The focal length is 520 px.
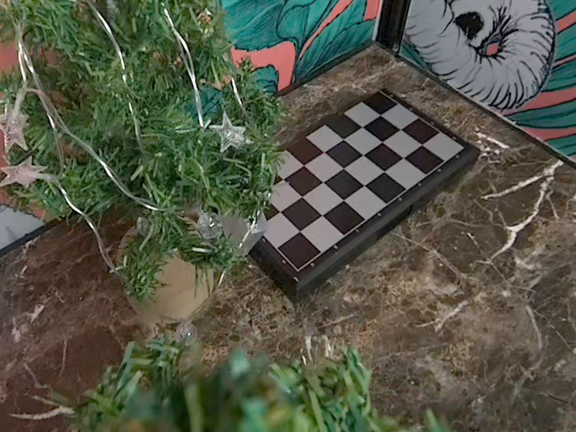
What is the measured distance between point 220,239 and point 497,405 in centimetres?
29.7

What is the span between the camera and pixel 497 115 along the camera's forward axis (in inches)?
31.15

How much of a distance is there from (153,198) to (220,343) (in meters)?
0.232

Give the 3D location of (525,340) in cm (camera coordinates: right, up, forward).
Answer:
(21.4, -10.7, 53.1)

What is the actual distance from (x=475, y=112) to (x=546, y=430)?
0.381 metres

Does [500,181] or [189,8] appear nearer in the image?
[189,8]

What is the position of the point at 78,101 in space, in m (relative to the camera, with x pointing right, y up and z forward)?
(-0.125, 0.063, 0.291)

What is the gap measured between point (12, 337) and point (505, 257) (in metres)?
0.512

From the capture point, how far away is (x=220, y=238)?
35.2cm

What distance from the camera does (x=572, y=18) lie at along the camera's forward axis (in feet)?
2.149

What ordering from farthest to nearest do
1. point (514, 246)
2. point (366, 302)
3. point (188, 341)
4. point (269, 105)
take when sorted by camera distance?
point (514, 246) → point (366, 302) → point (188, 341) → point (269, 105)

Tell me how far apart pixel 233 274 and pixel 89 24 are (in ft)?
1.049

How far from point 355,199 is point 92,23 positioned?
1.187 ft

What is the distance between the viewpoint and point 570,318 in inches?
21.54

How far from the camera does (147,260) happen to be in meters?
0.347

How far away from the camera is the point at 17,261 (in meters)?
0.548

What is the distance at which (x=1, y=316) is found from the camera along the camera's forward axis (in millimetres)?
507

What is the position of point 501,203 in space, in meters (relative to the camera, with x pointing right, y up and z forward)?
(0.233, 0.015, 0.631)

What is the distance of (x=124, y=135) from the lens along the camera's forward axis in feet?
0.989

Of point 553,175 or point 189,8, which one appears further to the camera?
point 553,175

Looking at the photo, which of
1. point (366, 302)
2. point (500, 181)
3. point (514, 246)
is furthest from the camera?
point (500, 181)

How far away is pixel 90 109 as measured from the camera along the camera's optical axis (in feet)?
0.957

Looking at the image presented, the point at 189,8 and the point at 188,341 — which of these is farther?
the point at 188,341
